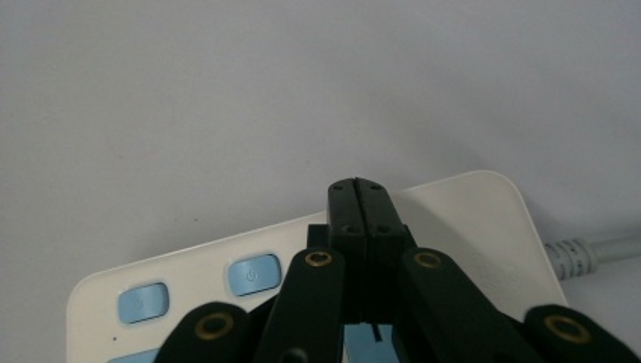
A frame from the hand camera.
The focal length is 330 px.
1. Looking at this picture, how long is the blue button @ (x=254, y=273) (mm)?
around 18 mm
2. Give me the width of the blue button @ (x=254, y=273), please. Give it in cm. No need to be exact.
Roughly 1 cm.
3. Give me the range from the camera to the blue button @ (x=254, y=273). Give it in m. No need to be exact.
Its depth is about 0.11 m.
